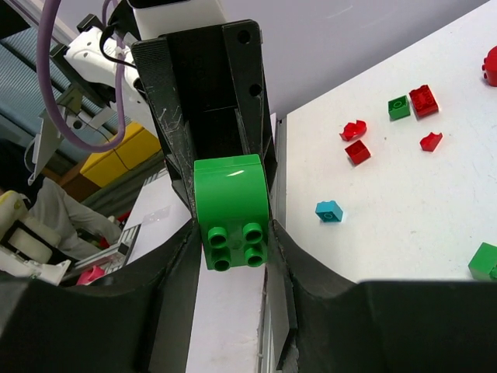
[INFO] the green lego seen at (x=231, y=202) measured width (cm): 3.1
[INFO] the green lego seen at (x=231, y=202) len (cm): 5.3
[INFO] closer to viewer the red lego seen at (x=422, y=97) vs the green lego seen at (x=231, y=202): green lego
